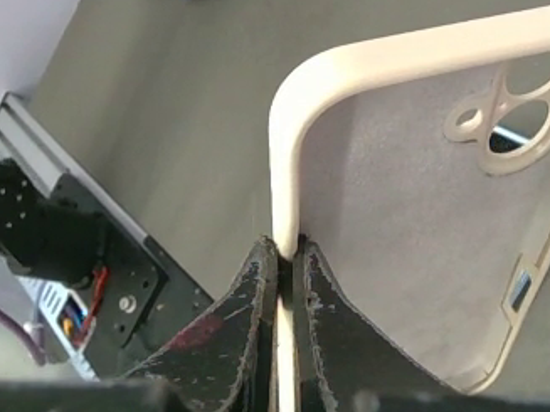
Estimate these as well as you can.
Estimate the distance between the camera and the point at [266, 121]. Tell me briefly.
Approximately 0.486 metres.
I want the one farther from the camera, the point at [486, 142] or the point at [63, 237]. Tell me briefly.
That's the point at [63, 237].
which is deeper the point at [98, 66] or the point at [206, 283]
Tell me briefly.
That would be the point at [98, 66].
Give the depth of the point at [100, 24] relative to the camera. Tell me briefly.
Approximately 0.686 metres.
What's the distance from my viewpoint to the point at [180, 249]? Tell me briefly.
The camera is 0.517 metres from the point at [180, 249].
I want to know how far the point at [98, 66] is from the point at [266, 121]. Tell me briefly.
0.261 metres
